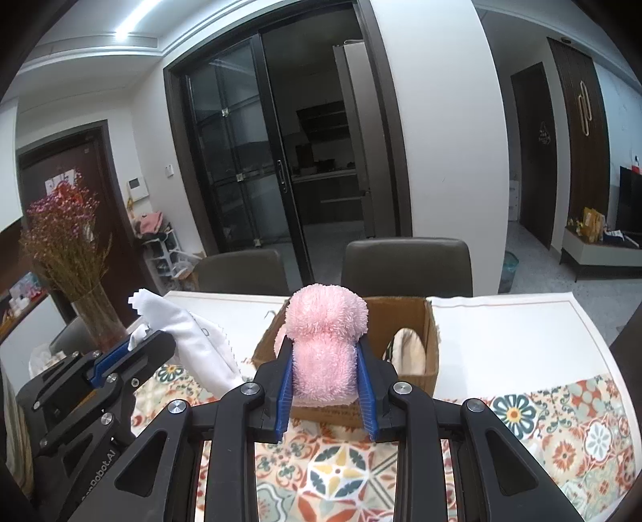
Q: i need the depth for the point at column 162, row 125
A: 1.35m
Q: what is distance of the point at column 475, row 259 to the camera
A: 1.28m
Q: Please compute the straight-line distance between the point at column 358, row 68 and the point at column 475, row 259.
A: 1.36m
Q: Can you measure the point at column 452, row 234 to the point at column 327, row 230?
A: 2.29m
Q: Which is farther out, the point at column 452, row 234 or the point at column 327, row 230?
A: The point at column 327, row 230
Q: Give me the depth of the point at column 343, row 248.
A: 2.80m
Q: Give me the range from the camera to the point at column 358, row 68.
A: 1.08m
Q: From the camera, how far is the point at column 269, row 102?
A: 1.22m
